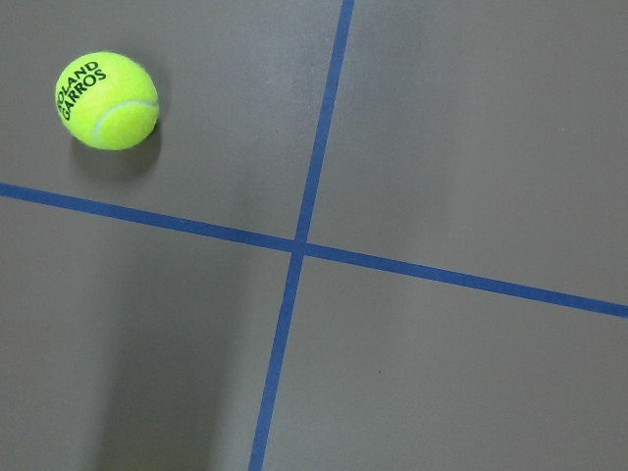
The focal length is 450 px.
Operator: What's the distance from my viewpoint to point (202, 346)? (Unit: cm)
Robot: 34.7
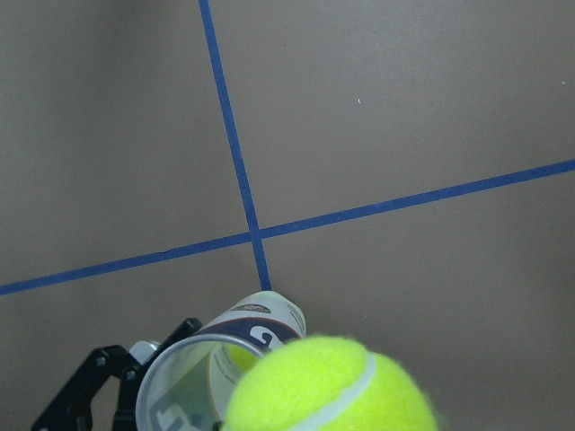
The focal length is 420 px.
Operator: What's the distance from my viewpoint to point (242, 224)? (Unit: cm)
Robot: 42.0
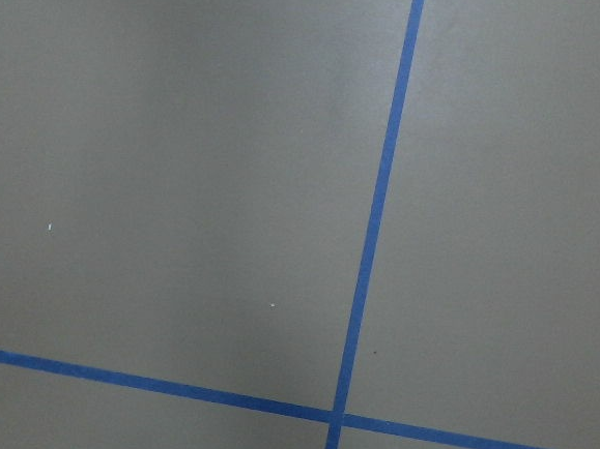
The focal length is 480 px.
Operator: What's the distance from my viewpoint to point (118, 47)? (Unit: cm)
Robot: 40.7
